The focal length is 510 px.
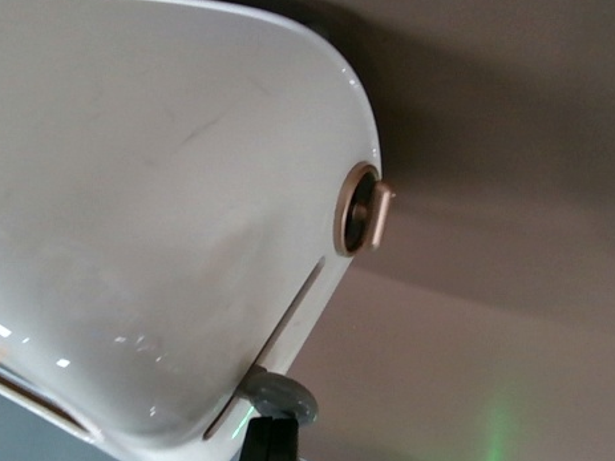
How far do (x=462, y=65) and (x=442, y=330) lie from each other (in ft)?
0.594

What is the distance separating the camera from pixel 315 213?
185 millimetres

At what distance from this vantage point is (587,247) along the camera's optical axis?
225mm

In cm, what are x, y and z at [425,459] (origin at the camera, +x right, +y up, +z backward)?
(11.7, -22.6, -49.1)

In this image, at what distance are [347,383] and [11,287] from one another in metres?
0.360

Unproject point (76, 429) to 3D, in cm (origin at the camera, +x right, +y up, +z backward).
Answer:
(-9.0, -7.7, -19.3)

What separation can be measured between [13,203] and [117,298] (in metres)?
0.041

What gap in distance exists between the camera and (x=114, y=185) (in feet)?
0.476

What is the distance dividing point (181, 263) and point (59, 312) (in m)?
0.033

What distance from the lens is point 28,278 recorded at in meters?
0.129

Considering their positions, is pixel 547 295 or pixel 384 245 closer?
pixel 547 295

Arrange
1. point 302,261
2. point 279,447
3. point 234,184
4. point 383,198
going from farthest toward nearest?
point 383,198
point 302,261
point 234,184
point 279,447

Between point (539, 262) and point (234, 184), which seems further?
point (539, 262)

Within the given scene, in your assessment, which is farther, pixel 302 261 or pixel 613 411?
pixel 613 411

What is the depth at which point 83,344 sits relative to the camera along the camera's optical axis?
0.420 ft

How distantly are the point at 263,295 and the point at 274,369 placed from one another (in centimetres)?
3.4

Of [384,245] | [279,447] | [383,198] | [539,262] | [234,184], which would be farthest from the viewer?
[384,245]

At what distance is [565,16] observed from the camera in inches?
6.58

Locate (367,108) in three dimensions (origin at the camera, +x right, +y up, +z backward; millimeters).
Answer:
(24, 48, -205)

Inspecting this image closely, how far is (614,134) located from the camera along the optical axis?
186 mm

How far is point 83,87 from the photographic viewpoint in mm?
177

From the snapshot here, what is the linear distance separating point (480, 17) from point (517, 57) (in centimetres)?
1.9

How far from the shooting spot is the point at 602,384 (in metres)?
0.286
